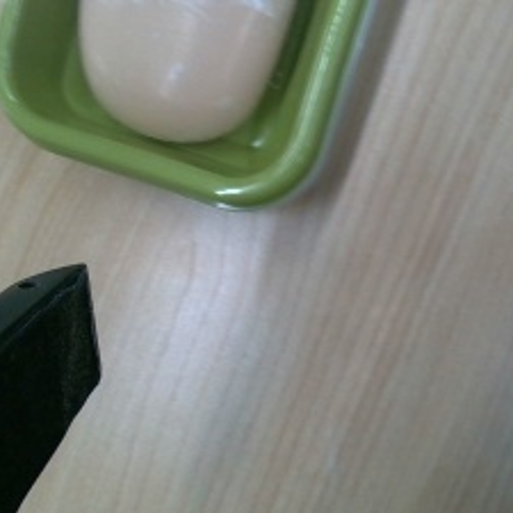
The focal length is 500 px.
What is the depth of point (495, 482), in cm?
15.9
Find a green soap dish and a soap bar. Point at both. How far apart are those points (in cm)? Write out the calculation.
Green soap dish: pixel (238, 172), depth: about 13.1 cm
Soap bar: pixel (181, 55), depth: about 12.7 cm
Offset across the image: about 3.3 cm
Depth offset = 13.1 - 12.7 = 0.4 cm
Total distance = sqrt(offset across the image^2 + depth offset^2) = sqrt(3.3^2 + 0.4^2) = 3.3 cm
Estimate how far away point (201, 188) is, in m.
0.126
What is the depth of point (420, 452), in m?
0.162
